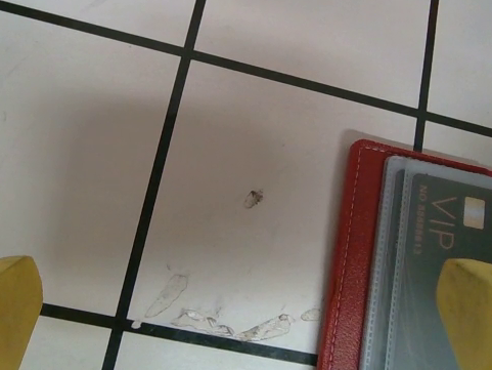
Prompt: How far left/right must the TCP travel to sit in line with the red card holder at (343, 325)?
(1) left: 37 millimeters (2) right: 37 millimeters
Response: 2

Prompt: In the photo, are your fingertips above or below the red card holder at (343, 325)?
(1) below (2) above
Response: 2

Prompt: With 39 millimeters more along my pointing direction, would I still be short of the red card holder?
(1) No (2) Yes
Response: 1

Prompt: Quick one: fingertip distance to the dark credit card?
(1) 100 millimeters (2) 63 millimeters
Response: 1

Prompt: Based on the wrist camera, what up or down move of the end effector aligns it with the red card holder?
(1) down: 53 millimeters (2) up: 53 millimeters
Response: 1

